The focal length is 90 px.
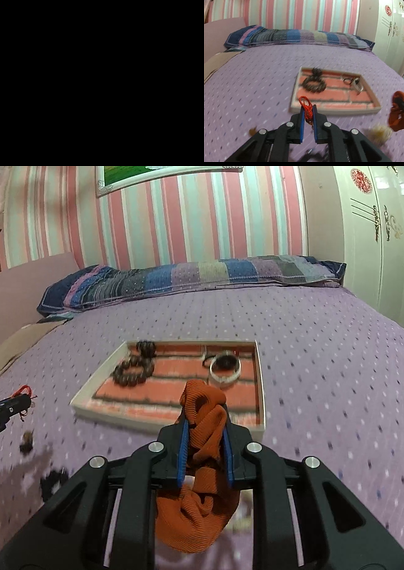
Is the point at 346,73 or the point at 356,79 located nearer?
the point at 356,79

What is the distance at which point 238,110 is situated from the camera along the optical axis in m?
0.239

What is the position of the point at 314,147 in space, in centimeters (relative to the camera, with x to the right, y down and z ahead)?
(2.3, 16.4, 17.3)

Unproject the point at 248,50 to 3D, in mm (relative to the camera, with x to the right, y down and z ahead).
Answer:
(-639, -359, 842)

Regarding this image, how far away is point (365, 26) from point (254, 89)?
1.847 m

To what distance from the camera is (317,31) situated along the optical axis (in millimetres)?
1214

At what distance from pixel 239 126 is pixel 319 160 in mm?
240

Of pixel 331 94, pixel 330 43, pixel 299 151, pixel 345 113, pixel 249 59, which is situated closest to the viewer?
pixel 299 151

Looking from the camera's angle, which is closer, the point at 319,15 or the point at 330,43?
the point at 330,43

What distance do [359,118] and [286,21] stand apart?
5.680 ft

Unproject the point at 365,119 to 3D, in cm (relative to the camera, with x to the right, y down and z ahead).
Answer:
(20.8, 13.0, 23.2)

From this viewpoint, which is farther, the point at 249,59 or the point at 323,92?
the point at 249,59

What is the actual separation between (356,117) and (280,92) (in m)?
0.289

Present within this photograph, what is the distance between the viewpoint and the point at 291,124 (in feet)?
0.236

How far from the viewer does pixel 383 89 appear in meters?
0.368

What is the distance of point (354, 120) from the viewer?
234 millimetres

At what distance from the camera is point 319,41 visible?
0.987 meters

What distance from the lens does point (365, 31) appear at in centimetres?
114.5

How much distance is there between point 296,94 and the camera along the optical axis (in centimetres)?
30.7

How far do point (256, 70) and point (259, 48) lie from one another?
0.515 meters

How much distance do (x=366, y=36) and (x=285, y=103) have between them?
1.688 metres

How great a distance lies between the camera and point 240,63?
1.787 ft

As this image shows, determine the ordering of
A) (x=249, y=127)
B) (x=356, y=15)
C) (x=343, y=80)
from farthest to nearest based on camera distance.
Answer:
(x=356, y=15)
(x=343, y=80)
(x=249, y=127)
